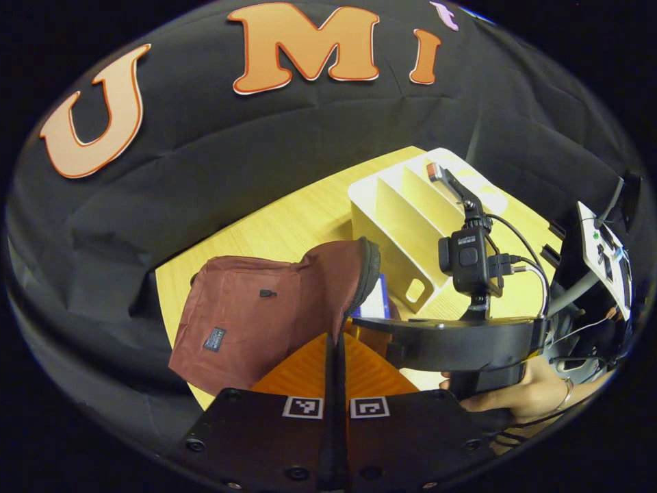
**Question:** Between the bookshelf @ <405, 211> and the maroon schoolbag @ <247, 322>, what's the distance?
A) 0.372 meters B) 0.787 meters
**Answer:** A

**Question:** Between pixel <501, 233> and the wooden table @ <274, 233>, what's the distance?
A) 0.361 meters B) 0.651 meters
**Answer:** B

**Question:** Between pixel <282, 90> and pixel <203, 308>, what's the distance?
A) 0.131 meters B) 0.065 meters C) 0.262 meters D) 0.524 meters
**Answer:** D

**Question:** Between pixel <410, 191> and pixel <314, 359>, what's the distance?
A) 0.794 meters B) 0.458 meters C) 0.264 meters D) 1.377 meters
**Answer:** B

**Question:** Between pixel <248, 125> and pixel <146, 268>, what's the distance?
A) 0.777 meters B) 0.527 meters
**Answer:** B

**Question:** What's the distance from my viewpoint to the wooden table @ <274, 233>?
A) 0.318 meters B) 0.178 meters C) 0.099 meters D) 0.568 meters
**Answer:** D

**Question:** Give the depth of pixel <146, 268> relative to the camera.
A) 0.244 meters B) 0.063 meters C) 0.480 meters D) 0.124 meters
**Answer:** C

